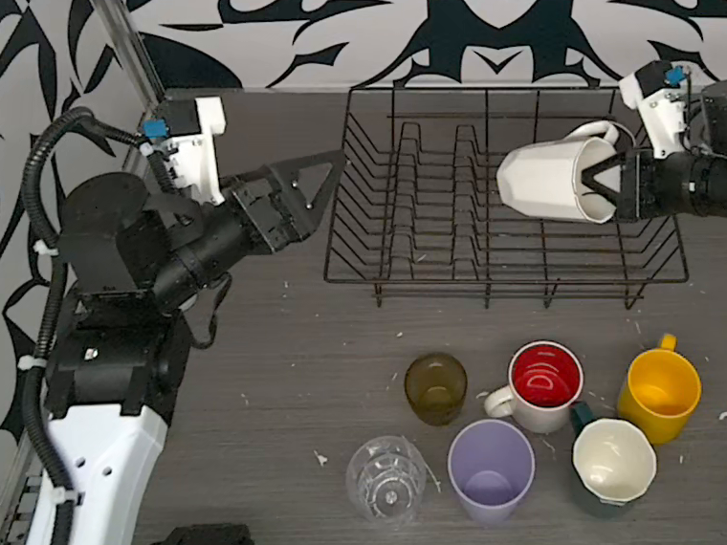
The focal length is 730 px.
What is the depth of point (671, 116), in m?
0.688
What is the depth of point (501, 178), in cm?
76.1
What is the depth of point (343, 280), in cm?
93.5
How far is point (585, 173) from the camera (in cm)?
75.9
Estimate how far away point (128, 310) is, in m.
0.528
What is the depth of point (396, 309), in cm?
98.0
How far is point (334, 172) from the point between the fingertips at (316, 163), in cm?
5.6
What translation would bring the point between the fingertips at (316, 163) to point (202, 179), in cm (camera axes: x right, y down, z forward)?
-7.8, 1.4, -7.8
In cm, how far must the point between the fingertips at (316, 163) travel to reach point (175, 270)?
16.4
